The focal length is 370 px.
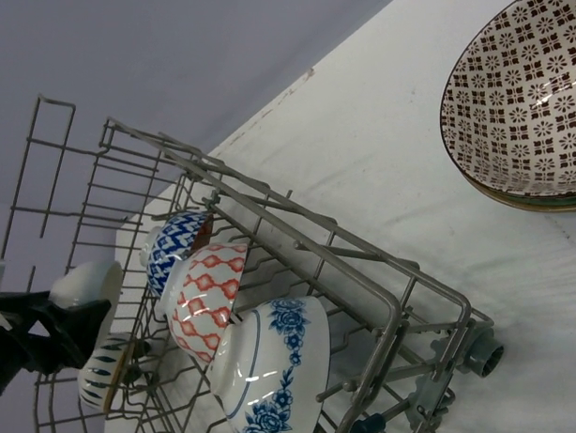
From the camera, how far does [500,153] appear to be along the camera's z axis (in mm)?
226

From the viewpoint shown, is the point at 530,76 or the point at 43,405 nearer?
the point at 530,76

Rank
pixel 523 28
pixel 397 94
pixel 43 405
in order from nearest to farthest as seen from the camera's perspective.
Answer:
pixel 523 28
pixel 397 94
pixel 43 405

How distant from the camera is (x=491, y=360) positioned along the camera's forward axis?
236mm

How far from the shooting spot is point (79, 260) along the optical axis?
78.9 centimetres

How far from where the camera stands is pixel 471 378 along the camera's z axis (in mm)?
257

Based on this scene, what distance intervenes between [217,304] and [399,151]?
0.196 m

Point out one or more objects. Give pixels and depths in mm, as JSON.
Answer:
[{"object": "brown-patterned bowl", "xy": [518, 103], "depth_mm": 233}, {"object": "blue-striped bowl", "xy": [101, 385], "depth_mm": 426}]

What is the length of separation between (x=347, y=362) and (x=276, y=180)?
216 millimetres

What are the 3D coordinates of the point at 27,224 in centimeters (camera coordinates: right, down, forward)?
(-51.8, 1.5, 73.0)

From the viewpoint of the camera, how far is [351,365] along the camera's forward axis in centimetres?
33.2

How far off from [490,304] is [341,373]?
0.150 meters

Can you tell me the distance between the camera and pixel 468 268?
0.264m

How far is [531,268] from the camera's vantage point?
0.234m

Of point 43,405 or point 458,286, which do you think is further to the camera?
point 43,405

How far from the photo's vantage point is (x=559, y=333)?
220 millimetres

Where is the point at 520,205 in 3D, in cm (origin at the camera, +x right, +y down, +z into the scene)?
(12.4, -0.6, 19.4)

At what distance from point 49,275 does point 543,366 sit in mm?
842
